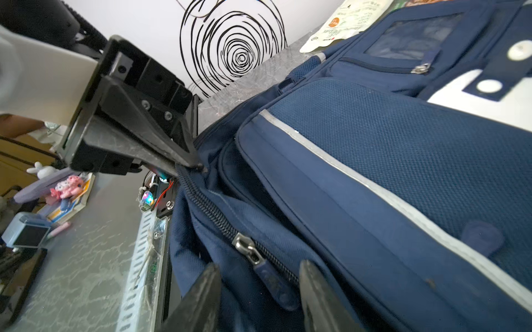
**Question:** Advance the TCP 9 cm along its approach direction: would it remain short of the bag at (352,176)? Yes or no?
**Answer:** no

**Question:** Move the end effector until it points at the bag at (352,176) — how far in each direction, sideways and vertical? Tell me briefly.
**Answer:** Approximately 6.5 cm right and 2.3 cm up.

